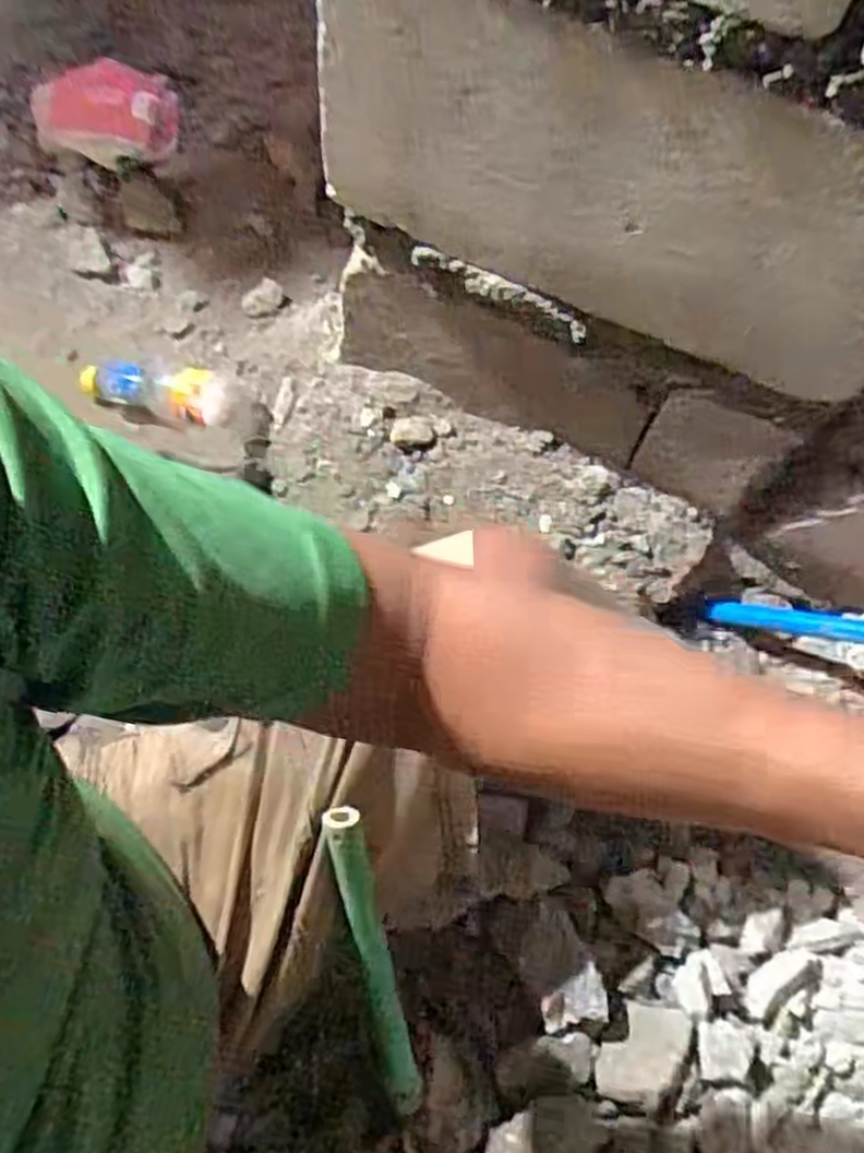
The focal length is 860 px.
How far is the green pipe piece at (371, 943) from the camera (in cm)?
55.2
